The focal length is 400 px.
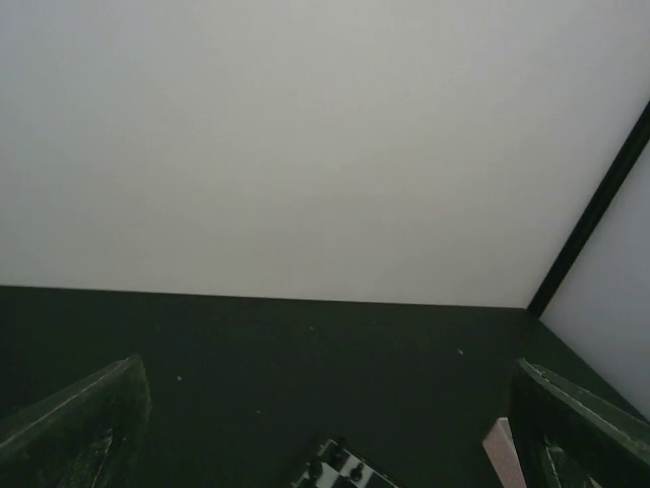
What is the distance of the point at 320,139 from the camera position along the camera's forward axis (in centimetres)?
67.0

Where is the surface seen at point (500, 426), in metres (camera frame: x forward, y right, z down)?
(0.563, 0.248, 0.257)

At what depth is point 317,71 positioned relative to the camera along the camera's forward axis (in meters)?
0.612

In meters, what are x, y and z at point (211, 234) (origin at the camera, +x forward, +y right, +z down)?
(0.706, -0.203, -0.022)

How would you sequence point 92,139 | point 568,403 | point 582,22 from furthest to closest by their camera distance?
1. point 582,22
2. point 92,139
3. point 568,403

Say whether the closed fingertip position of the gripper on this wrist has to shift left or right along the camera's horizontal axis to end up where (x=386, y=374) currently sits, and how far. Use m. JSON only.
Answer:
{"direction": "right", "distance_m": 0.100}

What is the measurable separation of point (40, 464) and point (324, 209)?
688 mm

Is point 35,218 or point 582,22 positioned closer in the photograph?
point 35,218

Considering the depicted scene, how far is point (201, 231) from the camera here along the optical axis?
2.292 feet

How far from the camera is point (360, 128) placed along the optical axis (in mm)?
678

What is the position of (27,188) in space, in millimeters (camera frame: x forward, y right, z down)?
(592, -449, -87)

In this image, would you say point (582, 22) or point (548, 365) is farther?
point (548, 365)

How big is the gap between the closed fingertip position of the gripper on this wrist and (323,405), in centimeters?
52.3

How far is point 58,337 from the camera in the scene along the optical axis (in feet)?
1.881

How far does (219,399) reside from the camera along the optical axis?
21.48 inches

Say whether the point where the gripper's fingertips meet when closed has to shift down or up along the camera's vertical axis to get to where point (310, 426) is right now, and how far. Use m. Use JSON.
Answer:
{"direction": "down", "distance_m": 0.213}

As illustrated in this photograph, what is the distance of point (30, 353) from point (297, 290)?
1.465 ft

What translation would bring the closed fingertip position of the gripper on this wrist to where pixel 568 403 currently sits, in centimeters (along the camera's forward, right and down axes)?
(-2.4, 4.3, -0.5)

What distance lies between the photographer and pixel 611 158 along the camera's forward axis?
2.832 ft

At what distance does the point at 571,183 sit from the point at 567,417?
0.955m

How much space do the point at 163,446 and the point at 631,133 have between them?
1030 mm

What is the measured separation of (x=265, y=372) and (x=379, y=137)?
43.4 centimetres

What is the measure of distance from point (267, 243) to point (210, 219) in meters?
0.114

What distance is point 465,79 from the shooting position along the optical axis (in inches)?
26.86

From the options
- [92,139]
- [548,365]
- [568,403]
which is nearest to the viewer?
[568,403]

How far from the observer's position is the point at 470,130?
29.00 inches

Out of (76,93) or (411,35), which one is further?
(411,35)
